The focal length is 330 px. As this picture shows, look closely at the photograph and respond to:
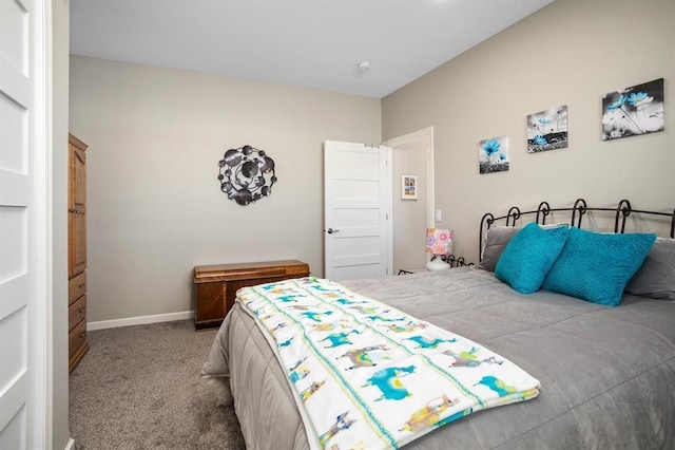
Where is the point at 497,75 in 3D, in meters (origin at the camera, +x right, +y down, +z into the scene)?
(1.41, -1.32, 2.90)

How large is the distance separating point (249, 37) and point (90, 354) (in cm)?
303

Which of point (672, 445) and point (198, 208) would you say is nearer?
point (672, 445)

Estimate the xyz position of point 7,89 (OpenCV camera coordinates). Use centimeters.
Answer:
(-106, -44, 106)

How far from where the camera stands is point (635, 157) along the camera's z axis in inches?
80.0

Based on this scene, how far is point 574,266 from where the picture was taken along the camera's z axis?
1.77 meters

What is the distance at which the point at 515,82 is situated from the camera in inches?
108

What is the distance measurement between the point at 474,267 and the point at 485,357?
1.82 metres

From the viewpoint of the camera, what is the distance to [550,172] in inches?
99.0

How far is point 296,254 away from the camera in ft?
13.6

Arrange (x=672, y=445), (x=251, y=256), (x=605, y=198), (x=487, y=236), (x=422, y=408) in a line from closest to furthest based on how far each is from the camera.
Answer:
(x=422, y=408) → (x=672, y=445) → (x=605, y=198) → (x=487, y=236) → (x=251, y=256)

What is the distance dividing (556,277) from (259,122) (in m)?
3.37

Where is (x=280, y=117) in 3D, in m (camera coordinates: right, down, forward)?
(-0.71, -1.31, 4.03)

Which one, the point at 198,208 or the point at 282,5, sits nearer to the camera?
the point at 282,5

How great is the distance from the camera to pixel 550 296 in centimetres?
178

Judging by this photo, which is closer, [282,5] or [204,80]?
[282,5]

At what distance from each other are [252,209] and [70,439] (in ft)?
8.60

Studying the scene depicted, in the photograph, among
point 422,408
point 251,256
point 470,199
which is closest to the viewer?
point 422,408

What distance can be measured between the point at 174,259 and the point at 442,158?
10.2ft

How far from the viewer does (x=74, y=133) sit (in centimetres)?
321

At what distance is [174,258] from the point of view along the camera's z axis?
11.7ft

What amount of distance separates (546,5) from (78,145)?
3.77 meters

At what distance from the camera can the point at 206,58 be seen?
334 centimetres
